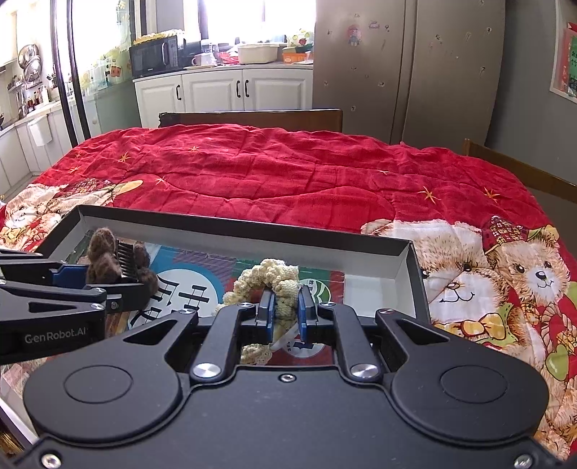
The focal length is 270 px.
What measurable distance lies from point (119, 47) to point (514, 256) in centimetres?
240.4

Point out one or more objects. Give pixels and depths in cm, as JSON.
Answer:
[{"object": "box", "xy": [231, 226], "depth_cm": 20.1}, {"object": "cream knitted scrunchie", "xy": [274, 278], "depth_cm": 13.9}]

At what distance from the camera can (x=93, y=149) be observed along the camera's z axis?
435mm

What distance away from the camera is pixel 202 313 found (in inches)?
6.75

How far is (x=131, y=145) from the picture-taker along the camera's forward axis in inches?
16.02

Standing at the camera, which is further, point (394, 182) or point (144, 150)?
point (144, 150)

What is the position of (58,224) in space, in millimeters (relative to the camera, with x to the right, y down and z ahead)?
(-226, -3, 195)

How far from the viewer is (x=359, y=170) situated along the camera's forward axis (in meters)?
0.347

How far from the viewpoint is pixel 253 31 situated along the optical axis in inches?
63.41

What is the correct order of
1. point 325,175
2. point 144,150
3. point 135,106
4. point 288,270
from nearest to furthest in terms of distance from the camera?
point 288,270
point 325,175
point 144,150
point 135,106

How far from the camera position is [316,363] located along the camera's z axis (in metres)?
0.146

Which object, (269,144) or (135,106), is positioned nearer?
(269,144)

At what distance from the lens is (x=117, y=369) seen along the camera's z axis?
4.8 centimetres

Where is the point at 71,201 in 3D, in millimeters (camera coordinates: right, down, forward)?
(-311, -37, 293)

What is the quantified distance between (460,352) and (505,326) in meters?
0.171

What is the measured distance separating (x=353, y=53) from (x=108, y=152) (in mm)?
1031

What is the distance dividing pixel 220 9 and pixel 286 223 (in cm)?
217.5

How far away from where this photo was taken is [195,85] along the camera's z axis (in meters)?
1.514
